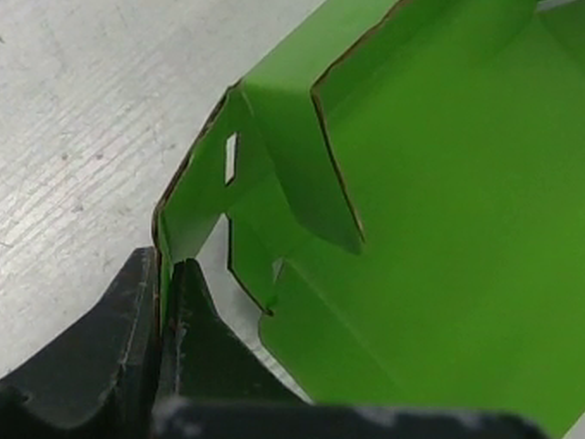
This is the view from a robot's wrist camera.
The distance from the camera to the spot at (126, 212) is twenty-one centimetres.
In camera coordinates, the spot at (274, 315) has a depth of twenty-one centimetres.
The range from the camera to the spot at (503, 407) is twenty-three centimetres.
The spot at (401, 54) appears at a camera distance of twenty-two centimetres.
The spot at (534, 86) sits twenty-three centimetres from the camera.
